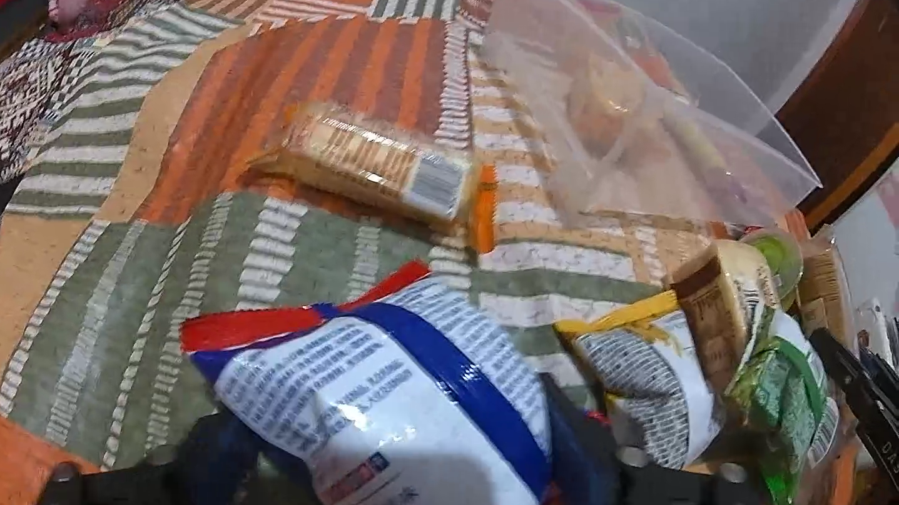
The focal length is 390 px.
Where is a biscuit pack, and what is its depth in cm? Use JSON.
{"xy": [373, 165], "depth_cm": 14.5}
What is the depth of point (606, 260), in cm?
15.5
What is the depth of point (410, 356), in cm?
8.6
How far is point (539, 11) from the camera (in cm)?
16.2
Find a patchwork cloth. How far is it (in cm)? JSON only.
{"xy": [85, 246], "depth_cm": 15.8}
